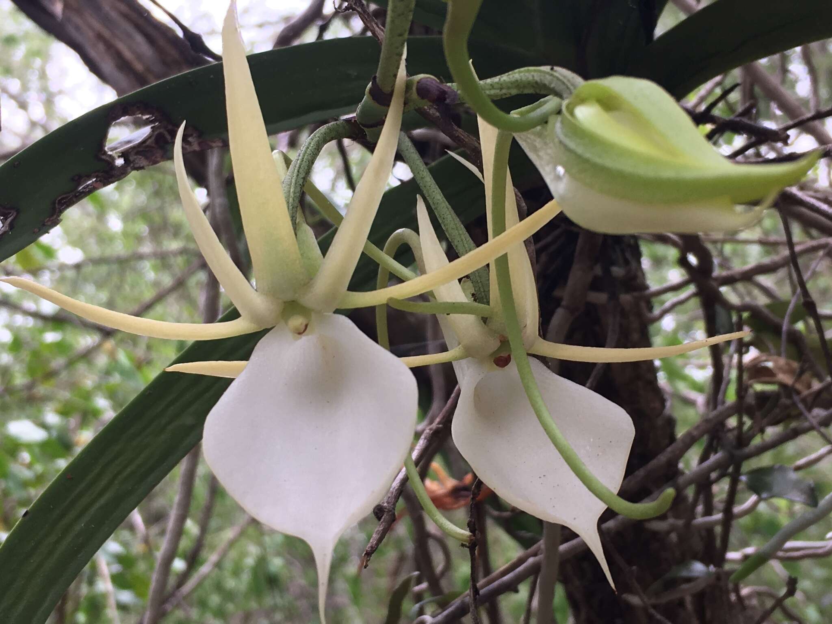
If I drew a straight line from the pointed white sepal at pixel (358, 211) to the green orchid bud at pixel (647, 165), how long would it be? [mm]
46
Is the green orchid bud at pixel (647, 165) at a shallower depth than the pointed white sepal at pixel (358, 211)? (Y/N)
Y.
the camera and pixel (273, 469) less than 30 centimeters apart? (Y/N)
Y.
